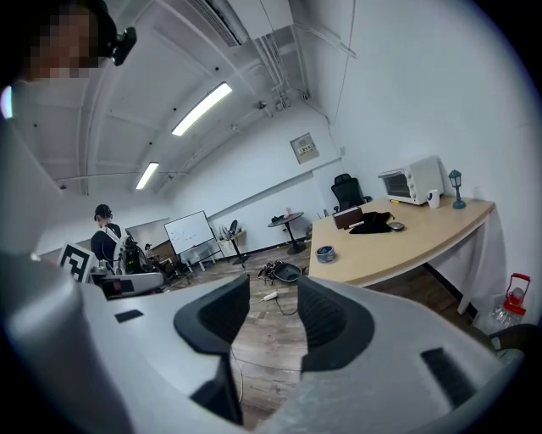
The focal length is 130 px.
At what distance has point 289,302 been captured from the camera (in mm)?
1265

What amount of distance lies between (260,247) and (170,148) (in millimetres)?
3450

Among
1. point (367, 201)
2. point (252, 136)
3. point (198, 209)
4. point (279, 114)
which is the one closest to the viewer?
point (367, 201)

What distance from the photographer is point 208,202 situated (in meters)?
3.51

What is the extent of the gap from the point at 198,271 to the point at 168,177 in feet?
10.02

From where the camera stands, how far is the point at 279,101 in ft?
7.07

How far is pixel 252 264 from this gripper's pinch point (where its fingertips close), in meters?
2.93

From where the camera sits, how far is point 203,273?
3.23m

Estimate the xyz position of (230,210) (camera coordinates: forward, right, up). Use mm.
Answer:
(3447, -1160, 58)

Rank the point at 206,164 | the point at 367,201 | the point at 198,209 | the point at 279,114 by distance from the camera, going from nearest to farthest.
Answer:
the point at 367,201
the point at 279,114
the point at 206,164
the point at 198,209

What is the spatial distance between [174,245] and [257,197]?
2.65 meters

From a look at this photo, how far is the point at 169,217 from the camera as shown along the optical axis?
3964 millimetres

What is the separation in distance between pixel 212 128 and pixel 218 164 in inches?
36.75

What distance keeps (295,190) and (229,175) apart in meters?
1.73

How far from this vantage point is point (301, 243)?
9.125 feet

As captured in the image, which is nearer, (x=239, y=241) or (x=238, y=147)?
(x=238, y=147)

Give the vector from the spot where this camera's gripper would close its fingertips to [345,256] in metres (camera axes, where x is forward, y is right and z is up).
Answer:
(0.403, 0.339, -0.144)

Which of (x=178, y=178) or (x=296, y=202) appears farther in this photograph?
(x=178, y=178)

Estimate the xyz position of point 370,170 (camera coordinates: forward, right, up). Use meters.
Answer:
(1.489, 1.391, 0.594)

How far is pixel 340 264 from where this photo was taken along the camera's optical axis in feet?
1.55

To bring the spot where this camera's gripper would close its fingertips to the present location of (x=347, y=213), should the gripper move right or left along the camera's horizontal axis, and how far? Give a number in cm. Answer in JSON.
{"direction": "right", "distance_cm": 52.9}

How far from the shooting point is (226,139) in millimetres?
2894

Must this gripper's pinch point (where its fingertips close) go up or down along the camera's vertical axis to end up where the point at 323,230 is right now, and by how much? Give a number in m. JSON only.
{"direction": "down", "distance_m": 0.088}

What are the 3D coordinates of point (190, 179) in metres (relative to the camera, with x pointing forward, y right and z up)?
(3.595, -2.636, 1.073)

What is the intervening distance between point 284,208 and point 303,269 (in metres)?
1.49

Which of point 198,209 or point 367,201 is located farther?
point 198,209

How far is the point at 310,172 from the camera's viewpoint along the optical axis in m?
2.60
